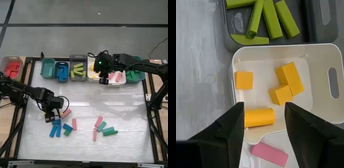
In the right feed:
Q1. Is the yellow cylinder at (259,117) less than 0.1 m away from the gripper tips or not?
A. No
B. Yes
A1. A

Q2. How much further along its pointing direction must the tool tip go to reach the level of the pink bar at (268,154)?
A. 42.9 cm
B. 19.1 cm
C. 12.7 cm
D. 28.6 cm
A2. C

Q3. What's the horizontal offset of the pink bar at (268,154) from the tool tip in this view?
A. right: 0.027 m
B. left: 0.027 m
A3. A

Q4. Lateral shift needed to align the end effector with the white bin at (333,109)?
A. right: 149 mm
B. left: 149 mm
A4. A

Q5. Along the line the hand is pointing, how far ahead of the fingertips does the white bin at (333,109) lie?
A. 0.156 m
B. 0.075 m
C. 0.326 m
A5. A

